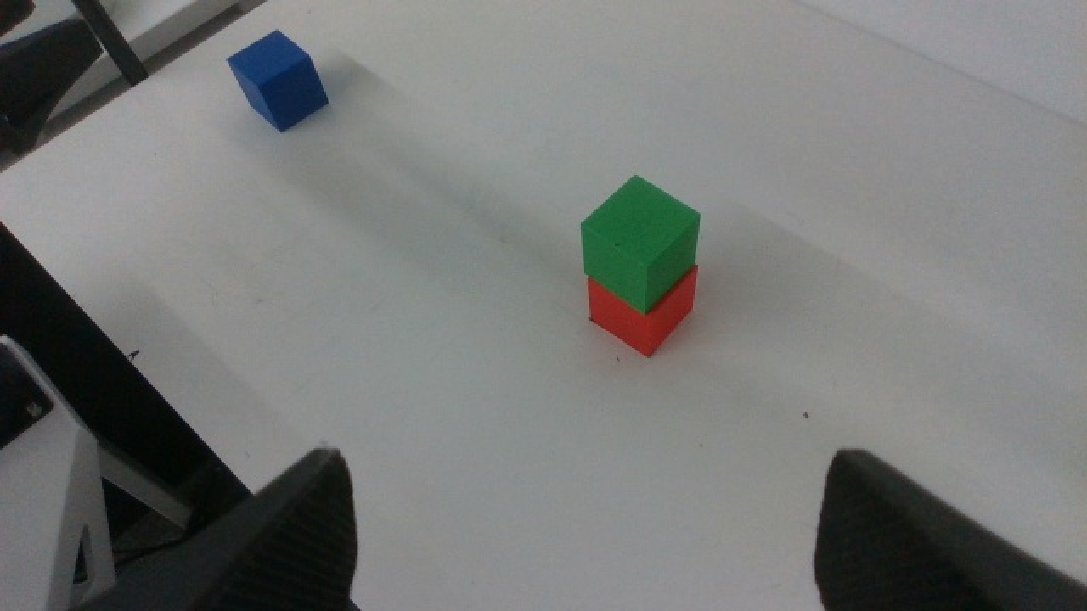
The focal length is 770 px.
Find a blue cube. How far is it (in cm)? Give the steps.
Location: (274, 68)
Edge pixels: (249, 98), (312, 61)
Apparent size = √((312 − 249)² + (98 − 61)²) = 73 px
Physical size ≈ 5.9 cm
Depth = focal length × physical size / apparent size = 770 × 5.9 / 73 = 62.2 cm
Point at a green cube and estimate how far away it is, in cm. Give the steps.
Location: (639, 231)
Edge pixels: (607, 286), (670, 198)
Apparent size = √((670 − 607)² + (286 − 198)²) = 108 px
Physical size ≈ 6.4 cm
Depth = focal length × physical size / apparent size = 770 × 6.4 / 108 = 45.6 cm
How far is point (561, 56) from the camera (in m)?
0.670
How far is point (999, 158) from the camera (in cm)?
57.4
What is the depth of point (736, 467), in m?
0.455
